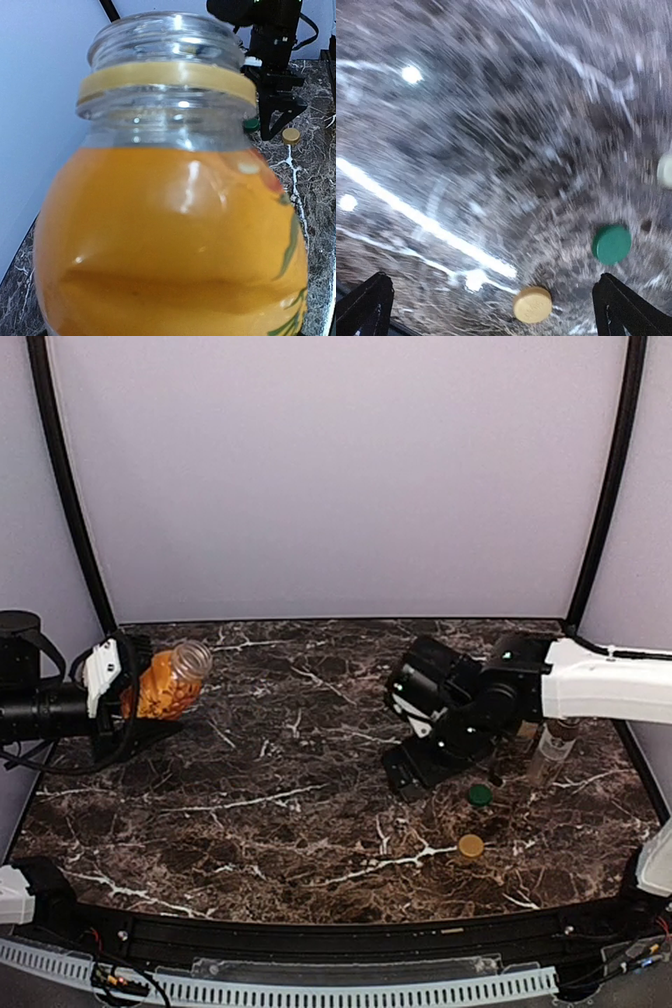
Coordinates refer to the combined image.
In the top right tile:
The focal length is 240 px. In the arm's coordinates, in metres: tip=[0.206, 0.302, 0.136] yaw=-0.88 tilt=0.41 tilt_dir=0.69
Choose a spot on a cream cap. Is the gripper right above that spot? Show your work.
Cream cap: pixel (670, 170)
Going straight down, the gripper lands at: (494, 222)
Gap right in the picture ~ 0.178 m
Gap up in the picture ~ 0.045 m
Picture right, in the arm's axes = (cos(yaw), sin(yaw)) = (cos(-0.88), sin(-0.88)) = (0.637, -0.771)
Picture up, in the arm's axes = (-sin(yaw), cos(yaw)) = (0.771, 0.637)
Move = gap right * picture right + gap up * picture up = 0.178 * (0.637, -0.771) + 0.045 * (0.771, 0.637) = (0.148, -0.109) m
Target = tip + move = (0.206, 0.302) + (0.148, -0.109) = (0.354, 0.193) m
Length of the move = sqrt(0.148**2 + (-0.109)**2) = 0.184 m
Lined up (within 0.02 m)? 0.184 >= 0.02, so no
